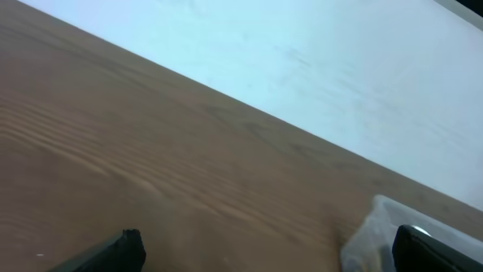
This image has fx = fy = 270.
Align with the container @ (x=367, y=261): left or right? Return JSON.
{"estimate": "right"}
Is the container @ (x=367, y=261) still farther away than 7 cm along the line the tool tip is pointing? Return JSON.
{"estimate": true}
